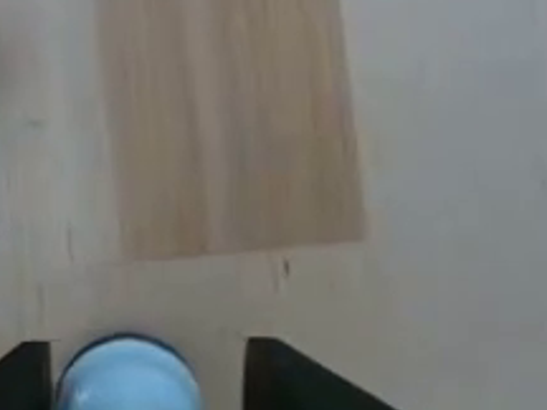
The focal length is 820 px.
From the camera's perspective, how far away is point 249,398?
0.10 metres

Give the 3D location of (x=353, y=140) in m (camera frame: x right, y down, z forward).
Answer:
(0.011, -0.010, 0.133)

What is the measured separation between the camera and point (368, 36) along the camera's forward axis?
5.32 inches

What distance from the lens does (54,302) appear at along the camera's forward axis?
0.12m

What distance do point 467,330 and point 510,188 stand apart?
0.074 ft

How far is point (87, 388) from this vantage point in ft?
0.30

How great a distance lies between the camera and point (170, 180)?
0.13m

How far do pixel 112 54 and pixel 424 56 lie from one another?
1.90 inches

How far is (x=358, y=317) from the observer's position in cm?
13.1

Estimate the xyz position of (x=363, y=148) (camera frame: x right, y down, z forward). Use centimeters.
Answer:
(1.3, -0.9, 13.3)

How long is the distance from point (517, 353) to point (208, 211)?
2.01 inches

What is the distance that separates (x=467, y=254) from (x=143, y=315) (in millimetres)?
50

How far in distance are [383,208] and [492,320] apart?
0.02 metres

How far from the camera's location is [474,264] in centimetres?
13.4

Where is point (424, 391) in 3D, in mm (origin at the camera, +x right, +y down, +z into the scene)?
(22, 28, 131)

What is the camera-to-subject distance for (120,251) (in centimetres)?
12.5

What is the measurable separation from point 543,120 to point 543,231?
0.056ft

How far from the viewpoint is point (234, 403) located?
0.13 m
